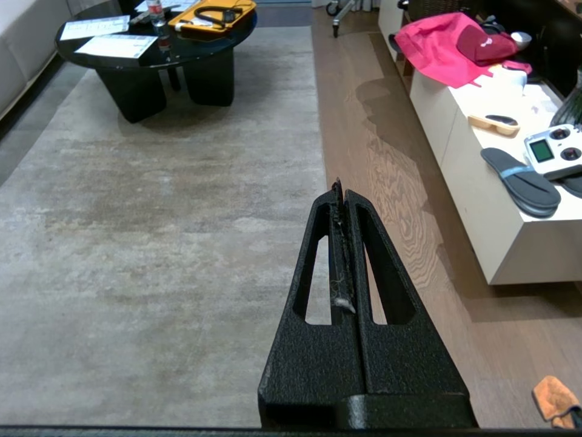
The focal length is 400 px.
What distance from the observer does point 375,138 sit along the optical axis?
1.934m

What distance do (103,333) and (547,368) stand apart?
137.9 centimetres

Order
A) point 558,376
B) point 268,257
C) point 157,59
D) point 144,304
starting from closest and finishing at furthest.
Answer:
point 558,376 < point 144,304 < point 268,257 < point 157,59

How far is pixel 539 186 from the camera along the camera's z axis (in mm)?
1013

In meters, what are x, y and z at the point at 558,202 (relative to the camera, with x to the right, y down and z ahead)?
(0.695, -0.042, 0.981)

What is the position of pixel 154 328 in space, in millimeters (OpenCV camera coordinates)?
(-441, 357, 1268)

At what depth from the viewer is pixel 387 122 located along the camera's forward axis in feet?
6.633

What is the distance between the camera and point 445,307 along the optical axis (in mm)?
1271

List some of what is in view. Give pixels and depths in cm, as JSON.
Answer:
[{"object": "orange cloth", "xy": [555, 401], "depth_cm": 102.1}]

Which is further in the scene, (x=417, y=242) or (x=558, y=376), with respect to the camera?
(x=417, y=242)

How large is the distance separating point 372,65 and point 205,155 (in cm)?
128.2

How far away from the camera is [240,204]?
164.1 cm

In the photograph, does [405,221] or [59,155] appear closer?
[405,221]

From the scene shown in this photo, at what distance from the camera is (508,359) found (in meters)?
1.140

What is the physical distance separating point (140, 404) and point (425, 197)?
4.211 feet

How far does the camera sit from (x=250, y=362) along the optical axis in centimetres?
117.2

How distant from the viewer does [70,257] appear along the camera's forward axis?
1.485 m

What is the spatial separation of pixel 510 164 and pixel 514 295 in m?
0.484
